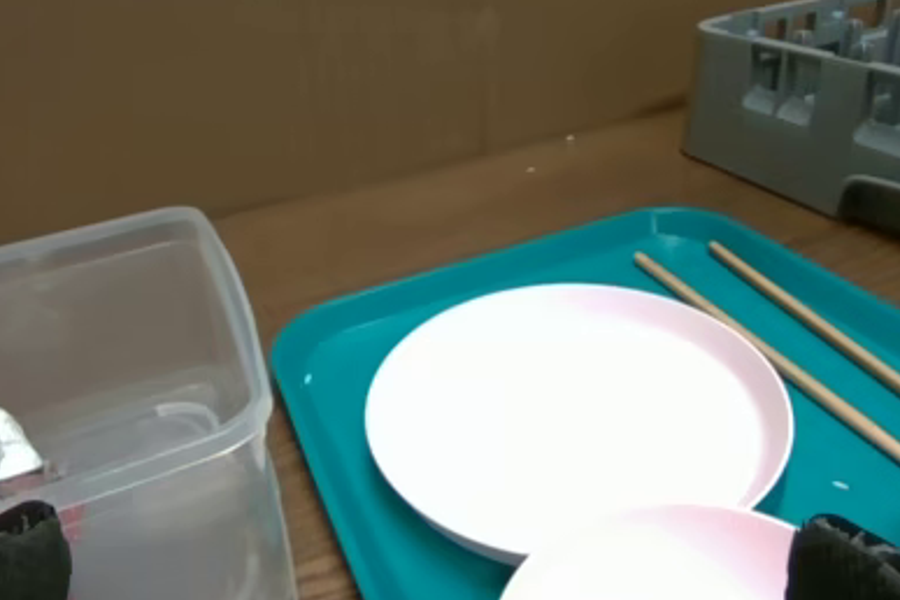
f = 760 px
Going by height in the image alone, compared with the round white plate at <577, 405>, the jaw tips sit lower.
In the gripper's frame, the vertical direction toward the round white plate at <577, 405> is down.
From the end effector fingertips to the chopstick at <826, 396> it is 30.9 centimeters.
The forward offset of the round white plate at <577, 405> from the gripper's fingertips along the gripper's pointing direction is 22.6 centimeters.
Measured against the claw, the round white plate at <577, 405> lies right.
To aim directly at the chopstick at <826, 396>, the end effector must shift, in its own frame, down.
